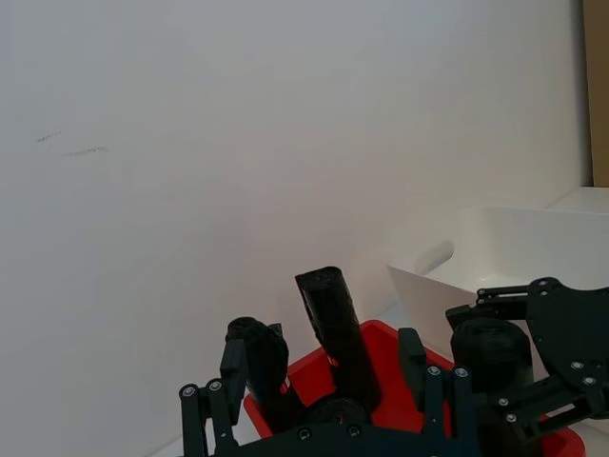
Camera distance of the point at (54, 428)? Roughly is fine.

The photo places the point at (54, 428) at a depth of 39 cm.

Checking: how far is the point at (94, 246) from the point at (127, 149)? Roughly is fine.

The point at (94, 246) and the point at (127, 149) sit about 11 cm from each other.

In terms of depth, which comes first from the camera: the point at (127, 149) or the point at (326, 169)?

Of the point at (326, 169) and the point at (127, 149), the one nearer the lens is the point at (127, 149).

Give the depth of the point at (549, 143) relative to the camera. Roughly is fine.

Relative to the camera, the point at (549, 143) sits at a depth of 74 cm.

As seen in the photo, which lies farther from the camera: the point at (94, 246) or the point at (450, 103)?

Between the point at (94, 246) and the point at (450, 103), the greater distance from the camera belongs to the point at (450, 103).

